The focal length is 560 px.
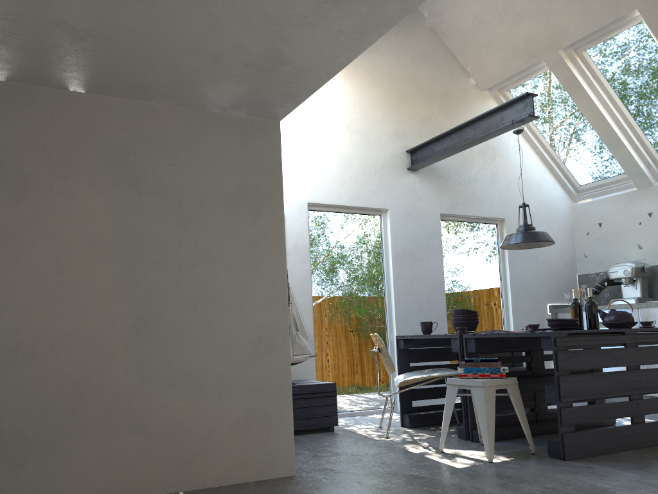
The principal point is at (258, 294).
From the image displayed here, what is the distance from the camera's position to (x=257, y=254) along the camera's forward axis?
3307mm

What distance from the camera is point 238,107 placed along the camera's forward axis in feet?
10.6

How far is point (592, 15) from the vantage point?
5304mm

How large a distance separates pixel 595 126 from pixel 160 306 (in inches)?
219

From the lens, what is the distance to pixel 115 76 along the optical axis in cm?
280

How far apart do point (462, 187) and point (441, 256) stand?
882 millimetres

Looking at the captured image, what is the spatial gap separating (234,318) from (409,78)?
171 inches

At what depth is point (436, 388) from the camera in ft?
16.6

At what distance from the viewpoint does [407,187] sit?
608 centimetres

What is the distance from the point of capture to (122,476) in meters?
2.89

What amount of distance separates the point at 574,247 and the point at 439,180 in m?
2.23

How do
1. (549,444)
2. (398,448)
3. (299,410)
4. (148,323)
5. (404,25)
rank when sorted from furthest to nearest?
(404,25)
(299,410)
(398,448)
(549,444)
(148,323)

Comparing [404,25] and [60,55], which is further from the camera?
[404,25]

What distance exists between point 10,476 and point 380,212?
14.7 ft

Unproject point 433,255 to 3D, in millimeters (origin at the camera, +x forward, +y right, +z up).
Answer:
(6146, 1906, 437)

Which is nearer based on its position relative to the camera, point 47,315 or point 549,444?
point 47,315

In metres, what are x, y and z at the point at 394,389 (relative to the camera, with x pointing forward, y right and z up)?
(5.86, 1.40, -0.98)

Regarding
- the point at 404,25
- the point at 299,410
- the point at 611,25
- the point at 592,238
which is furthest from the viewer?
the point at 592,238

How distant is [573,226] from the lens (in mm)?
7105

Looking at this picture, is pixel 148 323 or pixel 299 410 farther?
pixel 299 410

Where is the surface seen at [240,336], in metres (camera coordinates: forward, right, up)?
(3.22, -0.11, -0.23)

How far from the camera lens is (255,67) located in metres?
2.75

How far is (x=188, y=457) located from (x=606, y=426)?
361cm
